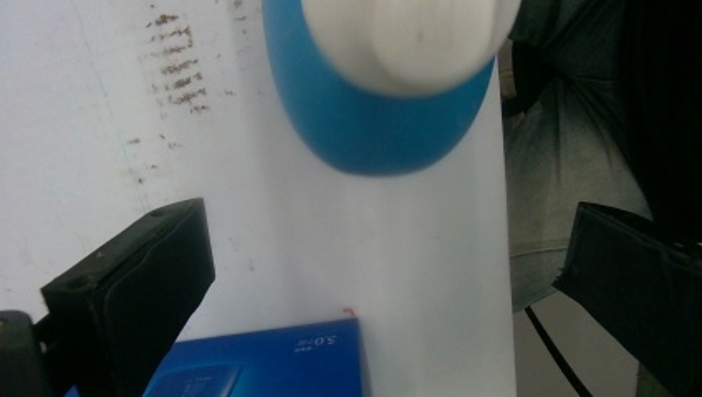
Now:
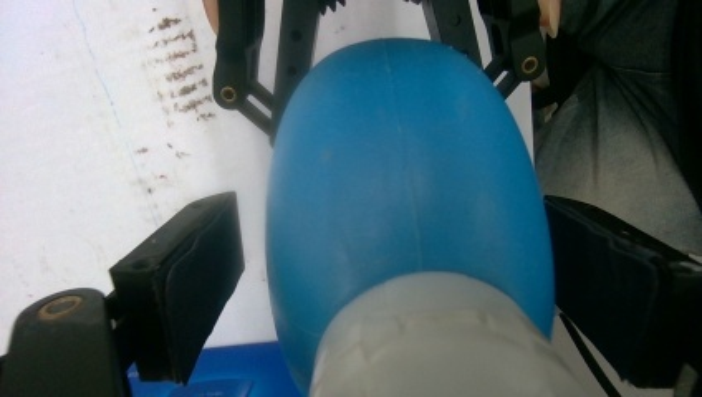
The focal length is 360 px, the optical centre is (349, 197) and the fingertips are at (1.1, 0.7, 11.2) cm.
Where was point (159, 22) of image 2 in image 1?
[157, 18]
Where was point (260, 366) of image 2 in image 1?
[248, 352]
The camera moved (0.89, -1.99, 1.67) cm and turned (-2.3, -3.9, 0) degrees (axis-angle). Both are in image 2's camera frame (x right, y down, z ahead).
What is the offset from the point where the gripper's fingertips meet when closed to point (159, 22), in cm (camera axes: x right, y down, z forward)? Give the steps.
In image 1: (157, 18)
Lens distortion: small
Corrected for the turn = (157, 18) rotated by (2.3, 3.9, 0) degrees = (184, 6)
Parallax in x = 184 − 159 = 25 px
Pixels from centre = 184 − 349 = -165 px
Depth = (focal length × move right − pixels from centre × move ahead) ÷ parallax = (360 × 0.89 − (-165) × 1.67) ÷ 25 = (320.4 − (-275.55)) ÷ 25 = 595.95 ÷ 25 = 23.8 cm
Right of the camera ≈ -12.7 cm
Down from the camera ≈ -11.8 cm
Offset = (right, down, depth) − fingertips = (-12.7, -11.8, 23.8) − (1.1, 0.7, 11.2) = (-13.8, -12.5, 12.6) cm
Between the fingers? no
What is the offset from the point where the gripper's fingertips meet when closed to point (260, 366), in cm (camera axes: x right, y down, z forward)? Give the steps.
In image 1: (248, 352)
Lens distortion: small
Corrected for the turn = (248, 352) rotated by (2.3, 3.9, 0) degrees = (275, 333)
Parallax in y = 333 − 366 = -33 px
Pixels from centre = 333 − 197 = 136 px
Depth = (focal length × move down − pixels from centre × move ahead) ÷ parallax = (360 × (-1.99) − 136 × 1.67) ÷ (-33) = (-716.4 − 227.12) ÷ (-33) = -943.52 ÷ (-33) = 28.6 cm
Right of the camera = (x − centre x) × depth ÷ focal length = (260 − 349) × 28.6 ÷ 360 = -7.1 cm
Down from the camera = (y − centre y) × depth ÷ focal length = (366 − 197) × 28.6 ÷ 360 = 13.4 cm
Offset = (right, down, depth) − fingertips = (-7.1, 13.4, 28.6) − (1.1, 0.7, 11.2) = (-8.2, 12.7, 17.4) cm
Between the fingers? no
